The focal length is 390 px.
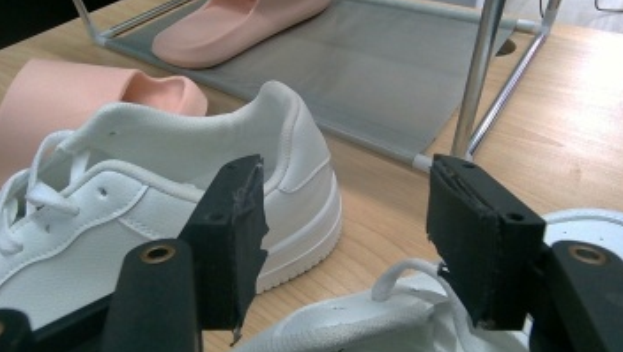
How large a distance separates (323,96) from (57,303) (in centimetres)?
26.0

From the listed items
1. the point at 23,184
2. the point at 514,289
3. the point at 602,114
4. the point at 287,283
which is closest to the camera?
the point at 514,289

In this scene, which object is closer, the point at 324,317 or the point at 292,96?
the point at 324,317

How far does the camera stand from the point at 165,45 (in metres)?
0.406

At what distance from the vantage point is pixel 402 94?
1.151 feet

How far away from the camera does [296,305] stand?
0.729 ft

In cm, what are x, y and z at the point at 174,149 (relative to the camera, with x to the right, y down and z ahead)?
(-7.9, -1.5, 22.1)

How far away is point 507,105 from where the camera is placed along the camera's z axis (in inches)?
13.01

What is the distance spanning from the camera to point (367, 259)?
0.239 meters

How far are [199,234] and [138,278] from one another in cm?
1.4

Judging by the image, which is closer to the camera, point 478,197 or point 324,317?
point 478,197

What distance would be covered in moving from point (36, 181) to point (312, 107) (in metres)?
0.223

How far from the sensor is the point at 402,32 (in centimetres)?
43.3

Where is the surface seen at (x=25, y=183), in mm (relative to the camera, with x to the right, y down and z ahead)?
(-142, 3, 190)

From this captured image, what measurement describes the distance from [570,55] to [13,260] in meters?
0.467

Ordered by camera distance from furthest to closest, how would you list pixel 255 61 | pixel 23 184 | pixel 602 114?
pixel 255 61 → pixel 602 114 → pixel 23 184

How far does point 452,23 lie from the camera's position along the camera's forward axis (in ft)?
1.428

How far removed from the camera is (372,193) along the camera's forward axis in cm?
27.4

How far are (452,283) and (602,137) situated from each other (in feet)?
0.936

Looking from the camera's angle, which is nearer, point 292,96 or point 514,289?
point 514,289

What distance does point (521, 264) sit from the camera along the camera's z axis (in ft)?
0.238

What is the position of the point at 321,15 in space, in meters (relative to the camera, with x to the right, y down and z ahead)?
(0.013, -0.207, 0.485)

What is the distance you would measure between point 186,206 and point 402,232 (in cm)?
13.9
